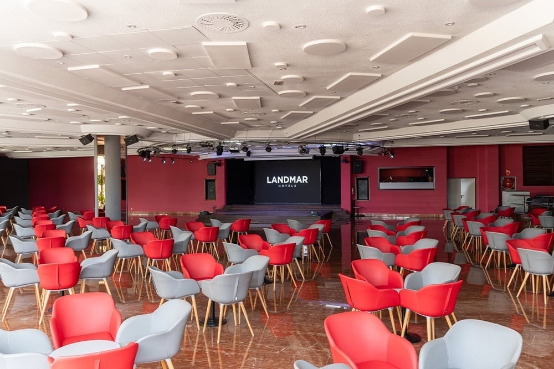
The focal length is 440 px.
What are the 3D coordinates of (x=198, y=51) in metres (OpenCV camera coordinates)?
(-1.07, -1.80, 6.00)

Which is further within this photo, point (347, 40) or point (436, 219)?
point (436, 219)

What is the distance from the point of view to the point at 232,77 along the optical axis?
24.5 feet

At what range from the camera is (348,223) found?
1878 cm

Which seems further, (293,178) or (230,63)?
(293,178)

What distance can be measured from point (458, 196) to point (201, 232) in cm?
1534

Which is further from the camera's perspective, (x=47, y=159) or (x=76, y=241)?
(x=47, y=159)

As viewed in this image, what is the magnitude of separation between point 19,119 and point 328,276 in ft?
32.9

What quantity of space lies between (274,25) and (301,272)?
4.98 m

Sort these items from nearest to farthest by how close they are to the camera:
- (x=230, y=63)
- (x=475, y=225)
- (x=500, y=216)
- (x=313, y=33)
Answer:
(x=313, y=33)
(x=230, y=63)
(x=475, y=225)
(x=500, y=216)

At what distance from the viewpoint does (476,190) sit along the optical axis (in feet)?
68.4

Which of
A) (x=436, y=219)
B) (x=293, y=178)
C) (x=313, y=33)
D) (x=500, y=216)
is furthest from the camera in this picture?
(x=293, y=178)

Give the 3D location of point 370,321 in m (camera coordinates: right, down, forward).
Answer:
(0.77, 1.13, 3.65)

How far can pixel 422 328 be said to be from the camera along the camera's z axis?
5.80 metres

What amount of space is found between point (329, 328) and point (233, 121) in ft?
34.2

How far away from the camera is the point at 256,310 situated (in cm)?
660

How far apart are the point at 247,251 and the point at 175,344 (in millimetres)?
4188

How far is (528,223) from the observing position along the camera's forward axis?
17469mm

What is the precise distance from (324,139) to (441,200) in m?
7.68

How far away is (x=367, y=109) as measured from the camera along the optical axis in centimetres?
907

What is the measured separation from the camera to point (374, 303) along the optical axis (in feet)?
16.2

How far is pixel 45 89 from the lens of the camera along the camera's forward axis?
7.14 m

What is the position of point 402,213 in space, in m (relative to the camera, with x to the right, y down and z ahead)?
(6.16, 1.43, 21.66)
